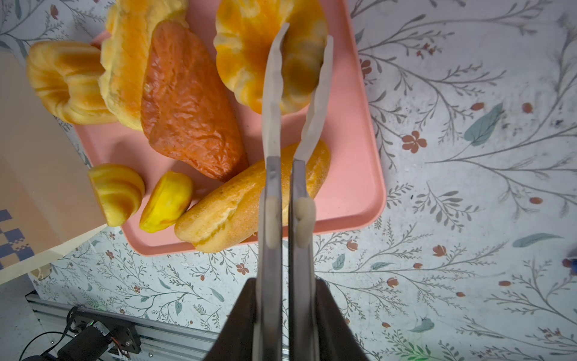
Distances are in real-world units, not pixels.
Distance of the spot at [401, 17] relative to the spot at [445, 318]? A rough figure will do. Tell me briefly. About 0.27 m, straight-line.
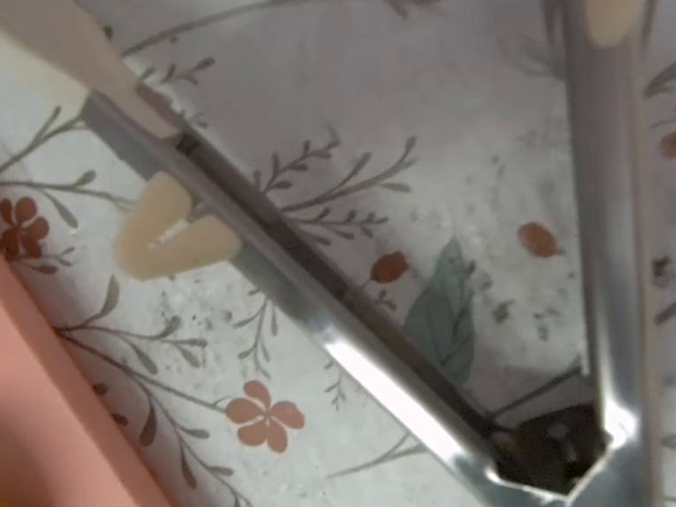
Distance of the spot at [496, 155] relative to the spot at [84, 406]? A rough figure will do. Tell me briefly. About 0.11 m, straight-line.
